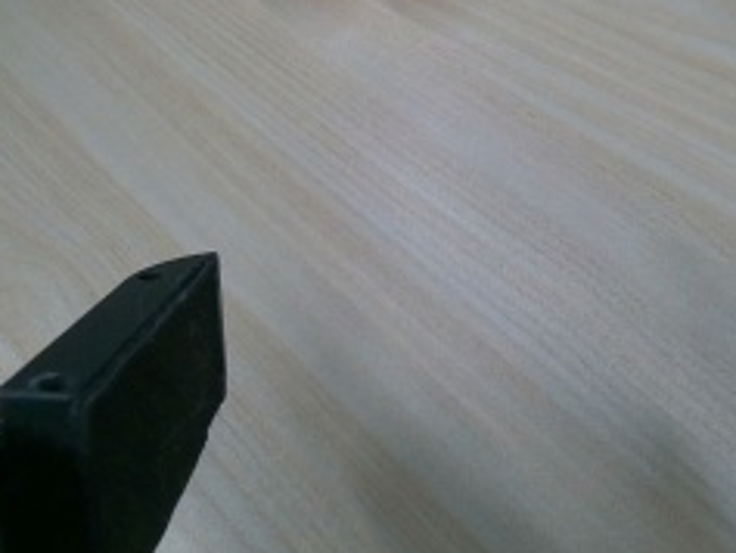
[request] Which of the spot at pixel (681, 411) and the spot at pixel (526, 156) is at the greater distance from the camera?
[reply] the spot at pixel (526, 156)
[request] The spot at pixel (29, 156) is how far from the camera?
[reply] 0.175 meters
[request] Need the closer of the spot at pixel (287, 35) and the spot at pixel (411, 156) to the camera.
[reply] the spot at pixel (411, 156)
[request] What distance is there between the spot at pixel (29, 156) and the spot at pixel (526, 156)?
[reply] 0.124 meters
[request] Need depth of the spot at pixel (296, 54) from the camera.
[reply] 0.177 meters
